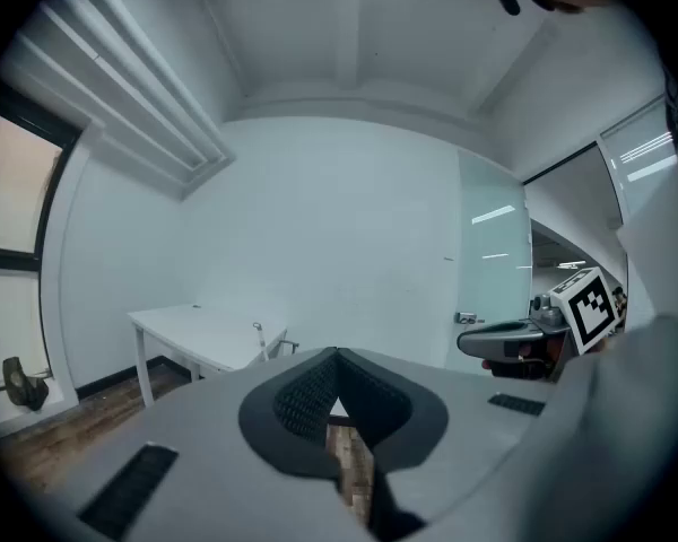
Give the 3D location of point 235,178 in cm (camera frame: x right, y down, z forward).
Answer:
(-86.7, -76.7, 119.0)

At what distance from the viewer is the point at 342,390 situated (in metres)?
0.100

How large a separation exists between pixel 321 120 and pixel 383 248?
1277 millimetres

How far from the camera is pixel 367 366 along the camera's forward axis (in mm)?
86

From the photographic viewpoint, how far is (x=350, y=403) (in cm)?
9.2

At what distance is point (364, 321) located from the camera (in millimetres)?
1151

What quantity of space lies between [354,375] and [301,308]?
1.116 metres

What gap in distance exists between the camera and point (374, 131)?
3.937ft

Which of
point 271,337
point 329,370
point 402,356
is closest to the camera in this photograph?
point 329,370

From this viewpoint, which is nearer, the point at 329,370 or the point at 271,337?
the point at 329,370

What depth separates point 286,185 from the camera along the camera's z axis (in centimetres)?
118.4

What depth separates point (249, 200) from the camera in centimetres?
118.3

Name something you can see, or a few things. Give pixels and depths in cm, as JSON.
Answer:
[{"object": "broom handle", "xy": [260, 333], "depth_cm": 73.2}]

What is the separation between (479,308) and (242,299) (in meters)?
1.858

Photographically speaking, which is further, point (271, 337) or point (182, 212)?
point (182, 212)

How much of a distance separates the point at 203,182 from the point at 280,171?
764mm

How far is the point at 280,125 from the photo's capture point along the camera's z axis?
1.206 m

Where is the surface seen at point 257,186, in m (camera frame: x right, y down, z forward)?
(-0.649, -0.663, 1.186)
